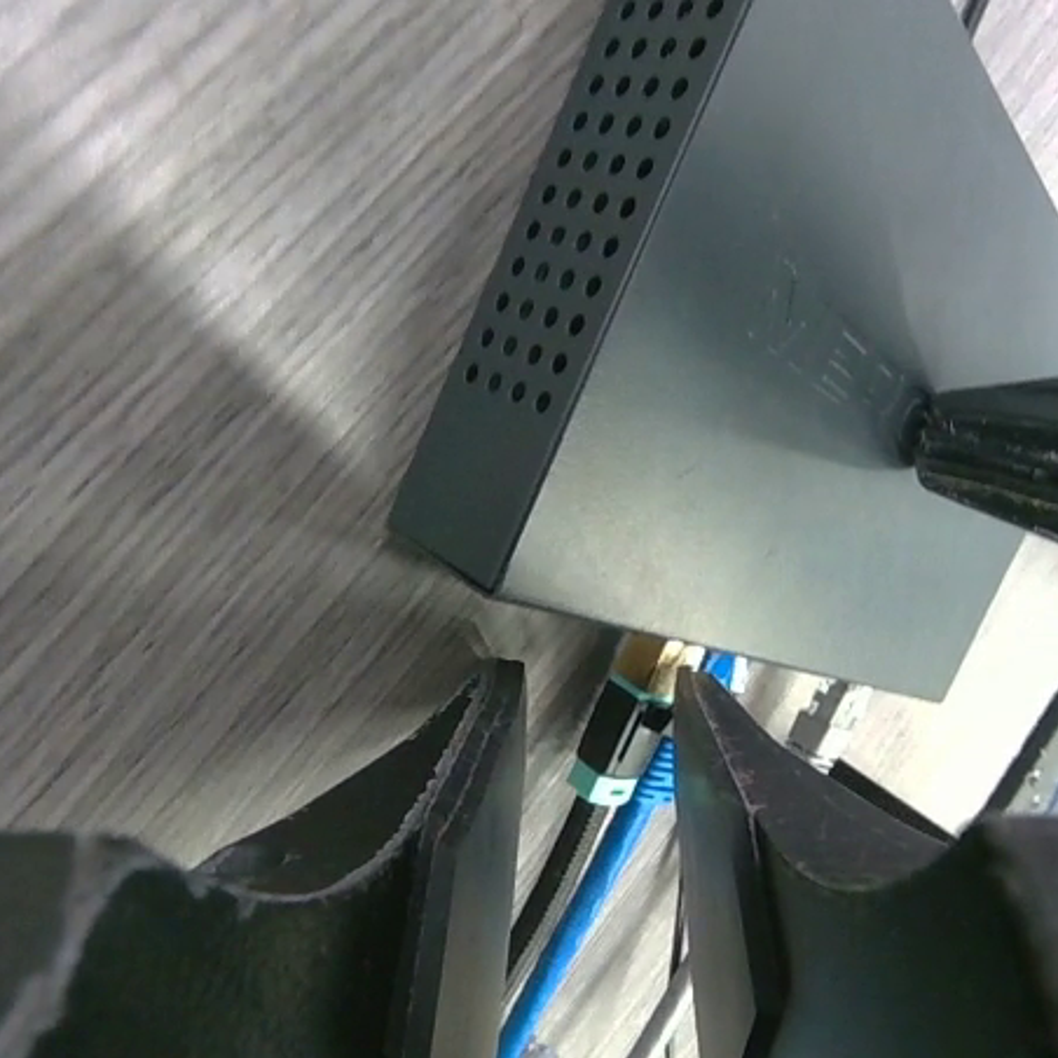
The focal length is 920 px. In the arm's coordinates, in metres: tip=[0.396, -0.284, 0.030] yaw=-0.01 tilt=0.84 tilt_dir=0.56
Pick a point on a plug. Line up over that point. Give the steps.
Plug: pixel (619, 745)
Where the gripper would land: (592, 677)
Error right in the image ≈ 0.000 m
Error up in the image ≈ -0.011 m
Image right, in the arm's axes = (cos(yaw), sin(yaw)) = (cos(-0.01), sin(-0.01)) = (1.000, -0.010)
Image up, in the arm's axes = (-sin(yaw), cos(yaw)) = (0.010, 1.000)
Move = error right × image right + error up × image up = 0.000 × (1.000, -0.010) + (-0.011) × (0.010, 1.000) = (0.000, -0.011) m
Goal = tip + move = (0.396, -0.284) + (0.000, -0.011) = (0.396, -0.295) m
Distance to move = √(0.000² + (-0.011)²) = 0.011 m
Lined up before moving (within 0.02 m)? 0.011 < 0.02, so yes
